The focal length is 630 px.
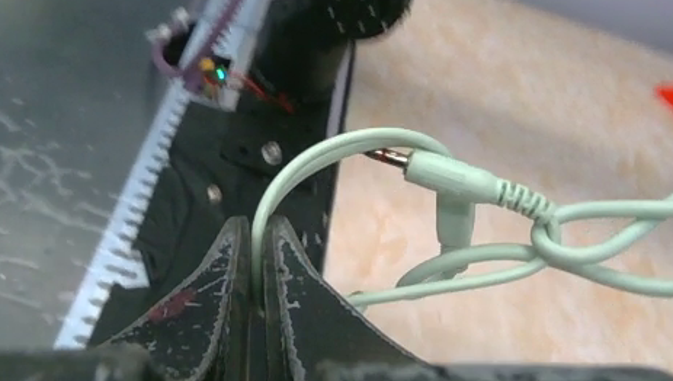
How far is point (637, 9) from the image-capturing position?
0.740 m

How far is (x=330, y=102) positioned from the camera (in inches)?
19.05

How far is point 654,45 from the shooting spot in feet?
2.521

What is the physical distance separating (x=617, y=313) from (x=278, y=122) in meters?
0.272

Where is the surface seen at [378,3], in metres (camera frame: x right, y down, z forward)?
(0.025, -0.114, 0.380)

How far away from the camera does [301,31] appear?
411mm

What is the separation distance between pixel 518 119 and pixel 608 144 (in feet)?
0.291

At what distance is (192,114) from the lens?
1.422ft

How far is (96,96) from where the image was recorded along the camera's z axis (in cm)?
41.4

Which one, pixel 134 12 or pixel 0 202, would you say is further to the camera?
pixel 134 12

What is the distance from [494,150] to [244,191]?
0.737 feet

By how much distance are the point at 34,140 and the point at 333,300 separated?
0.341m

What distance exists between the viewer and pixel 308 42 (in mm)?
417

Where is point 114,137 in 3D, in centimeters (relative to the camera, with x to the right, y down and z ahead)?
(-14.6, -3.5, 39.9)

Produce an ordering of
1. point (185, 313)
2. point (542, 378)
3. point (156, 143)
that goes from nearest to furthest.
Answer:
point (542, 378) < point (185, 313) < point (156, 143)

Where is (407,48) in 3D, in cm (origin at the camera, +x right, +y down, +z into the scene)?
(6.4, -13.0, 57.5)

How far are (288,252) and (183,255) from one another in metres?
0.259

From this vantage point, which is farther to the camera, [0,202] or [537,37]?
[537,37]

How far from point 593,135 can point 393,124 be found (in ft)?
0.659

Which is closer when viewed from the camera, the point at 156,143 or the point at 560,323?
the point at 156,143

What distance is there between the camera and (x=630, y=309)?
0.469 meters

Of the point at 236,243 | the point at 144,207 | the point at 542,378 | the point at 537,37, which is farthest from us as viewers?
the point at 537,37

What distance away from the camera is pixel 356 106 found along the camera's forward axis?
1.657ft
